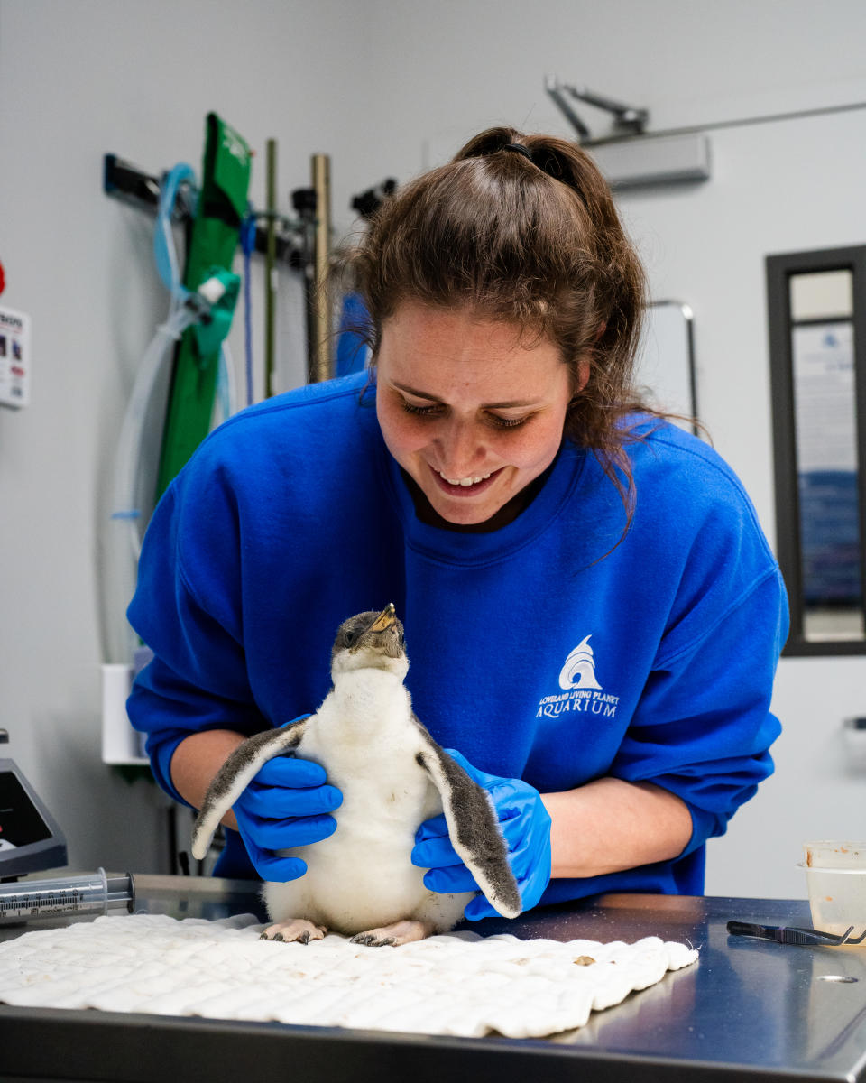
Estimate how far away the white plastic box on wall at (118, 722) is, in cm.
217.4
